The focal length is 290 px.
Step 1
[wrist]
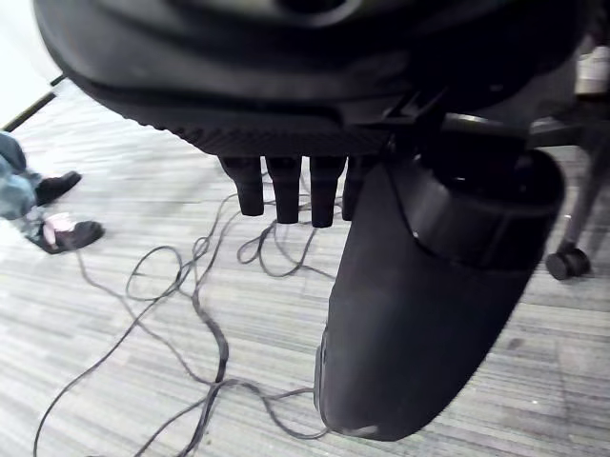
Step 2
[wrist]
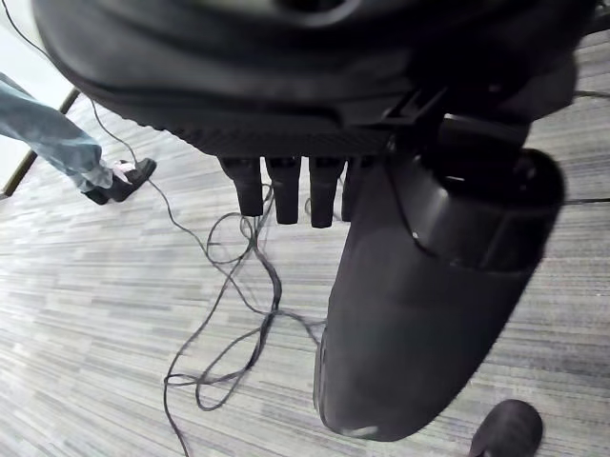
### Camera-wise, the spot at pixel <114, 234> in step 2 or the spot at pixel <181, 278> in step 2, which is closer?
the spot at pixel <181, 278> in step 2

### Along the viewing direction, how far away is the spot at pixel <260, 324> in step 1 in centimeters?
68.5 cm

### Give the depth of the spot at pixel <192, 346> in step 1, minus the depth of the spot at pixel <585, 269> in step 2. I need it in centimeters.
20.3 cm

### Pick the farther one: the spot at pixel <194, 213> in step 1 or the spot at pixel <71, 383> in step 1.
the spot at pixel <194, 213> in step 1

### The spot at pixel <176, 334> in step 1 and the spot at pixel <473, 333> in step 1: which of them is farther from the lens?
the spot at pixel <176, 334> in step 1

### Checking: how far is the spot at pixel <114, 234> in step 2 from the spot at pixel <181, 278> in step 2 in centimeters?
55.3 cm

